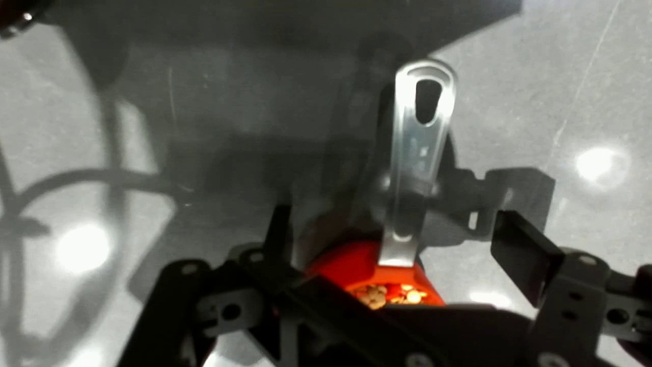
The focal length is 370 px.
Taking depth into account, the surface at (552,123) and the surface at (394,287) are 0.10 m apart.
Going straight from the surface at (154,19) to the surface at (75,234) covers 0.09 m.
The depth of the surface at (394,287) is 0.15 m.
